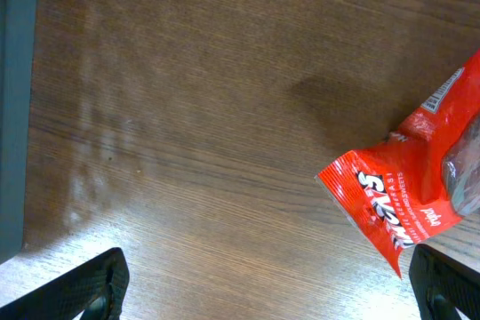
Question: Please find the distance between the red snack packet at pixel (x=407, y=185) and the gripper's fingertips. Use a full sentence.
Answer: Distance from the claw tips to the red snack packet at pixel (x=407, y=185) is estimated at 0.124 meters.

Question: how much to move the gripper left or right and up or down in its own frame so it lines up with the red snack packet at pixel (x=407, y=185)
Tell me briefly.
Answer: You'd move 0.087 meters to the right and 0.021 meters down.

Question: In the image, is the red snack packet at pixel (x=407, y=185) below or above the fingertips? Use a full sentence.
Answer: The red snack packet at pixel (x=407, y=185) appears above the fingertips in the image.

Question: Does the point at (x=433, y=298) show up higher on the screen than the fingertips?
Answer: No.

